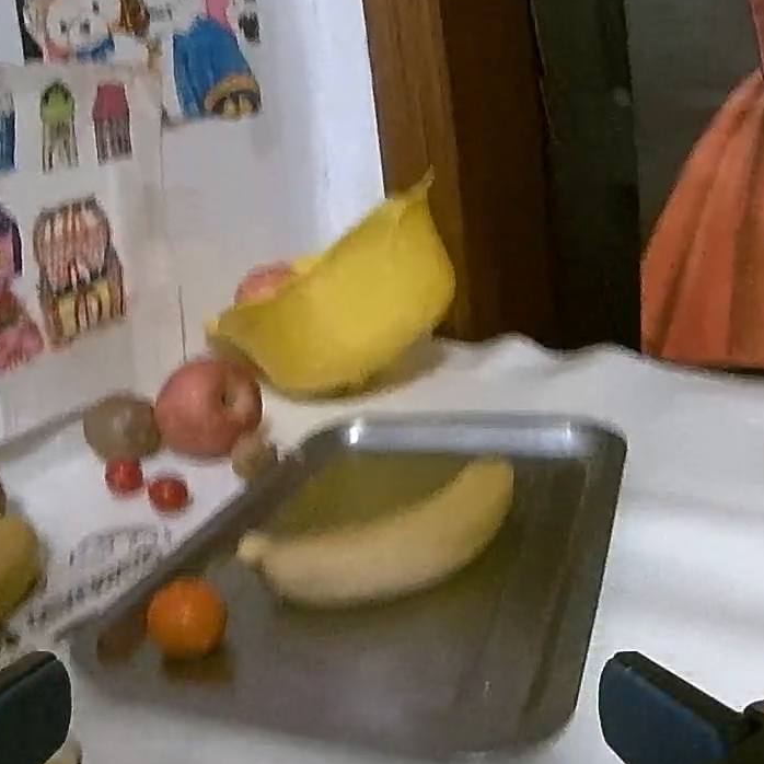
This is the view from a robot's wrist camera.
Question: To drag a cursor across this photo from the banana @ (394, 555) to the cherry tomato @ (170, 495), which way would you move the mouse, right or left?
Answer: Left.

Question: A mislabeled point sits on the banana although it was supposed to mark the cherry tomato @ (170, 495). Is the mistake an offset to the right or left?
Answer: Right.

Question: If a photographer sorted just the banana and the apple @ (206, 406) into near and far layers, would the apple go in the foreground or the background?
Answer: The background.

